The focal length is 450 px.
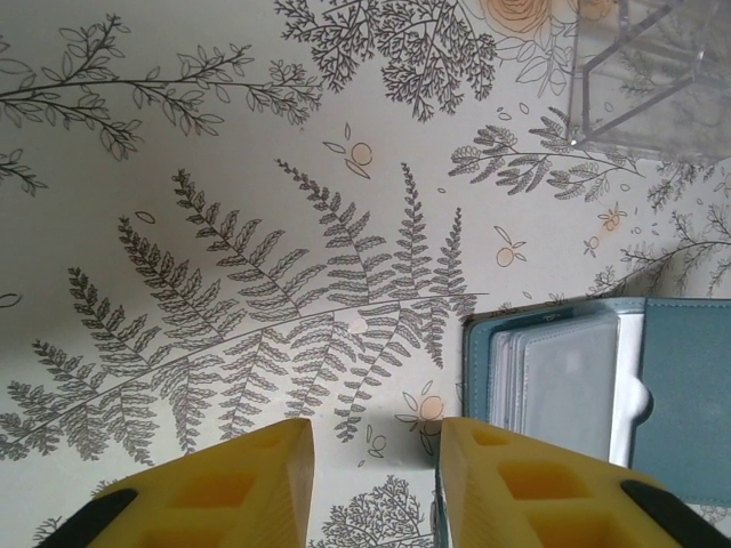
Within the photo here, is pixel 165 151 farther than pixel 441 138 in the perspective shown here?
No

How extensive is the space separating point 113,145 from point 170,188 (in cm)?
1.7

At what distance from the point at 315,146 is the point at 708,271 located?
0.768 feet

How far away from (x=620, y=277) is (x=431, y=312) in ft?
0.356

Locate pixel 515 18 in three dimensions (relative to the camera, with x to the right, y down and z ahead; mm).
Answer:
(54, -95, 164)

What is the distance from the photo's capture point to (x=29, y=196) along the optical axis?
11.0 cm

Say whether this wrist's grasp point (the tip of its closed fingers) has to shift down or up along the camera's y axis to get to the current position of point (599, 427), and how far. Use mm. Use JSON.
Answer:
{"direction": "down", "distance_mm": 36}

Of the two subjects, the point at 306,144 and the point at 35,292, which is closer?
the point at 35,292

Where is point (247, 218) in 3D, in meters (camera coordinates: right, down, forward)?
(-0.037, -0.017, 0.134)

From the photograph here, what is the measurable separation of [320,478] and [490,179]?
127 millimetres

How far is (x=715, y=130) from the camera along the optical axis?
22.7 cm

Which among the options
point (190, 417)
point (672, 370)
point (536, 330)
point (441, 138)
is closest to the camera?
point (190, 417)

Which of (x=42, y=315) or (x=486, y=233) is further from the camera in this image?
(x=486, y=233)

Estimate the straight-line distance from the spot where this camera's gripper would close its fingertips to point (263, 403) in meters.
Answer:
0.063

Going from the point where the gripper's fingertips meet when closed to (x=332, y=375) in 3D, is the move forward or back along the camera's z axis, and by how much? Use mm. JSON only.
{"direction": "forward", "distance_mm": 60}

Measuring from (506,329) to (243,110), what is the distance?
4.97 inches

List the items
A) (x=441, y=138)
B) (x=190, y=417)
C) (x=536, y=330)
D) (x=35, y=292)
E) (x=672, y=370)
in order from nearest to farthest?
(x=35, y=292), (x=190, y=417), (x=441, y=138), (x=536, y=330), (x=672, y=370)

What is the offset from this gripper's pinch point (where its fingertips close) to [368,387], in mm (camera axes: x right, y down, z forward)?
(-2, 6, 67)

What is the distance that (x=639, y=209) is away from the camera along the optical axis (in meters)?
0.211

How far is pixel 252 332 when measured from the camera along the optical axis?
0.140m

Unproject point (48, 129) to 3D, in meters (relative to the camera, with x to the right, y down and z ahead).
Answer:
(-0.080, -0.036, 0.109)

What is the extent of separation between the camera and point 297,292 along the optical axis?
0.472 ft

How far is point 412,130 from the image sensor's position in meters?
0.153

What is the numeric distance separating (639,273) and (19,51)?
0.821ft

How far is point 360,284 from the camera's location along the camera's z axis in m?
0.153

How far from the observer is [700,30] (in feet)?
0.688

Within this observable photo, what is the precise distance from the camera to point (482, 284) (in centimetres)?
17.6
